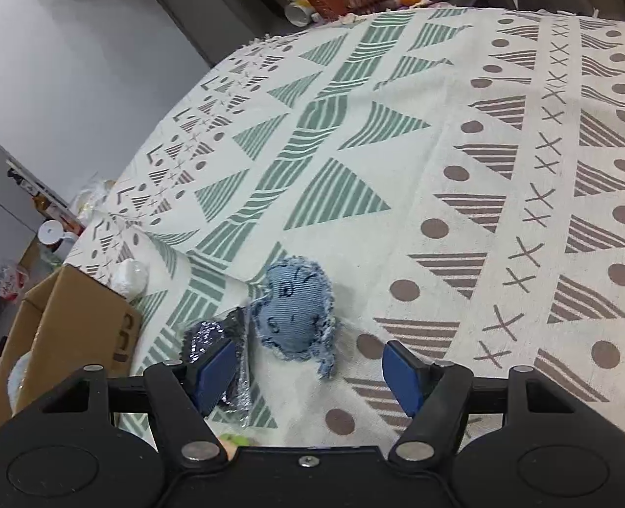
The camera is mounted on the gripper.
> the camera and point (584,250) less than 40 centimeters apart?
Yep.
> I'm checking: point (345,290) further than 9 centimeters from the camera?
Yep.
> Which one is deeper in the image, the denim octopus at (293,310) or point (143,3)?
point (143,3)
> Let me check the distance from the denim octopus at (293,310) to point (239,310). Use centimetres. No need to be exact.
6
